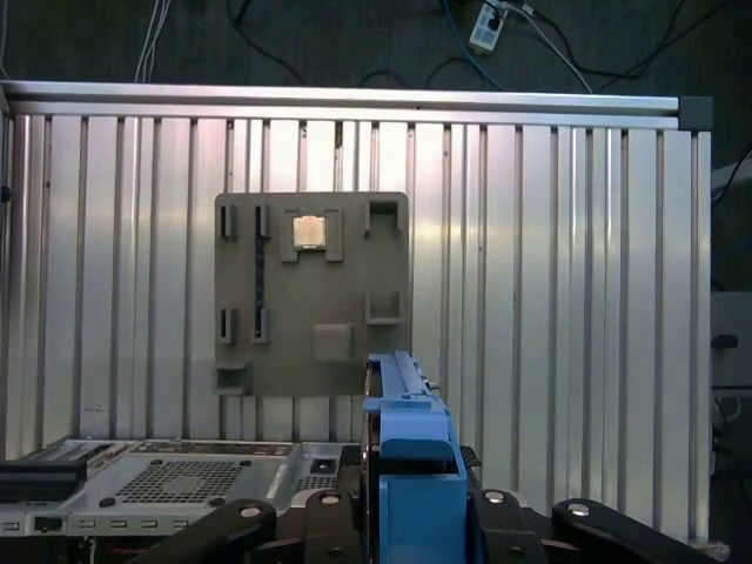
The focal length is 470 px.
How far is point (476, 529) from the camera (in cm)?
10.7
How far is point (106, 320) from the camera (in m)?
0.502
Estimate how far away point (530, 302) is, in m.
0.512
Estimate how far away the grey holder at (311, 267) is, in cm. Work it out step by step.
Physical span ≈ 21.4 cm
Edge pixels: (313, 194), (313, 394)
Span in pixels = 394 − 194 = 200 px
Depth = focal length × physical span ÷ span in pixels = 470 × 21.4 ÷ 200 = 50.3 cm
